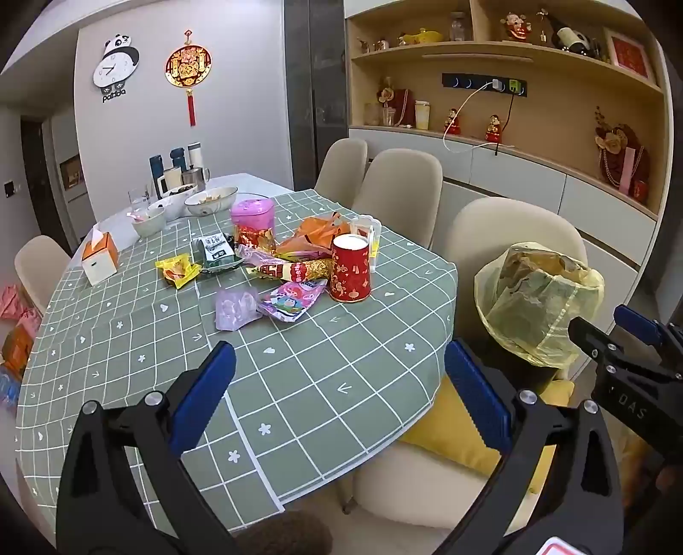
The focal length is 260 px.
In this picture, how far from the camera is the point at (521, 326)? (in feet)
1.2
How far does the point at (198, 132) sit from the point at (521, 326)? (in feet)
7.3
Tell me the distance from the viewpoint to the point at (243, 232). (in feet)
1.6
